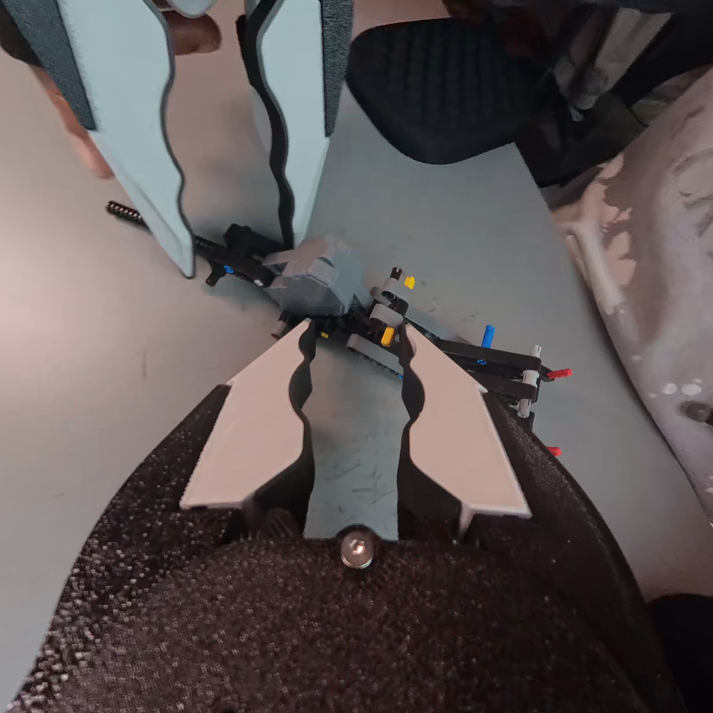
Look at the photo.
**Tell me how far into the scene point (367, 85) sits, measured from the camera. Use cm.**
23 centimetres.

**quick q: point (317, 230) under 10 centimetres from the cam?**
No.

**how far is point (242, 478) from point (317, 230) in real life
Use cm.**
17 centimetres.

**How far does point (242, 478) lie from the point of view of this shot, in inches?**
3 inches.

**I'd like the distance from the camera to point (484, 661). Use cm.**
4 centimetres.

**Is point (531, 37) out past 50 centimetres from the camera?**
Yes.

